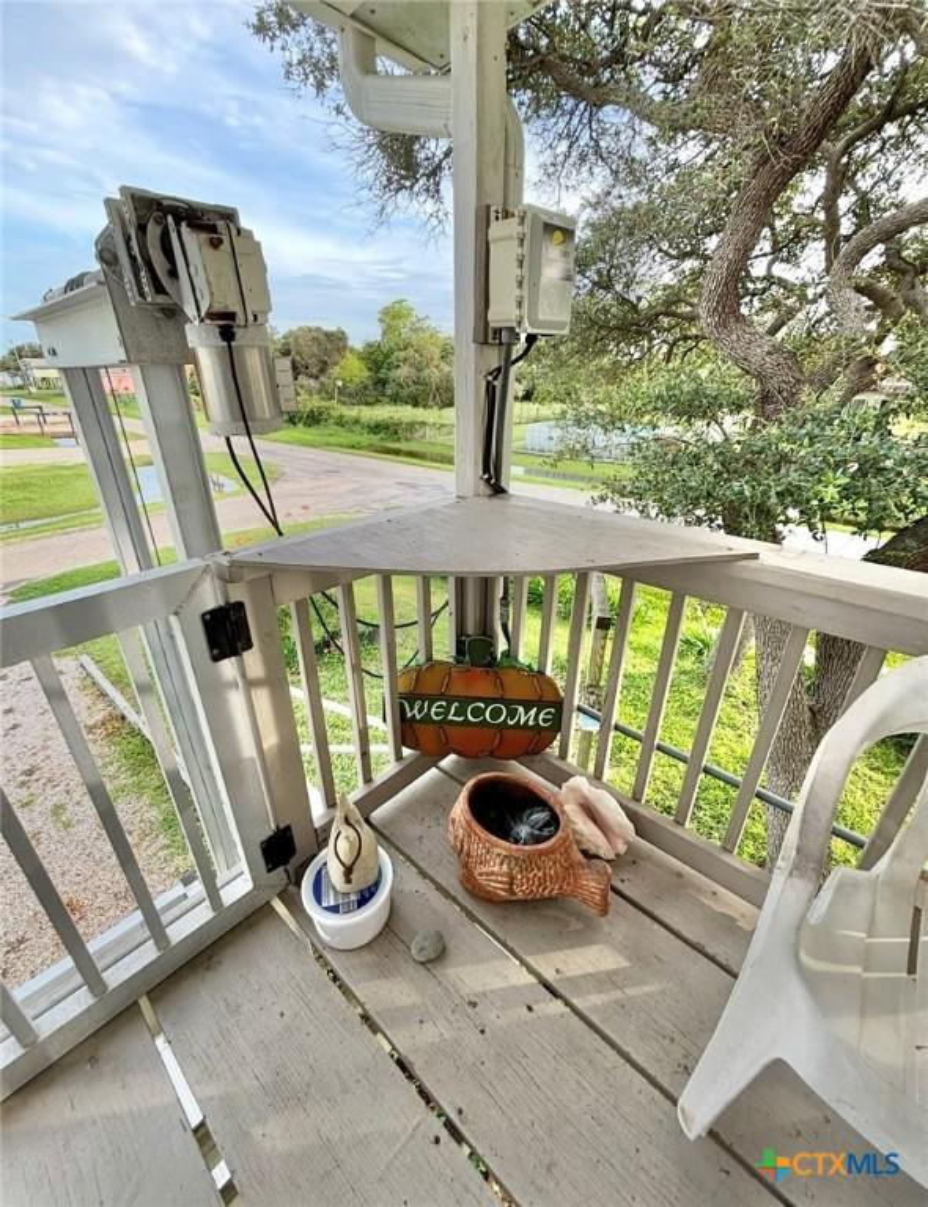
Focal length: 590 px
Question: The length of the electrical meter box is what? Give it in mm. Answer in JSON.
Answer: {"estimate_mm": 254}

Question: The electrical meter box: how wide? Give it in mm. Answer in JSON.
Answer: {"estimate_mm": 169}

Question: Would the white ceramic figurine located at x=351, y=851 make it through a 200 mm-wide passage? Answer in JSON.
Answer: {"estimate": true}

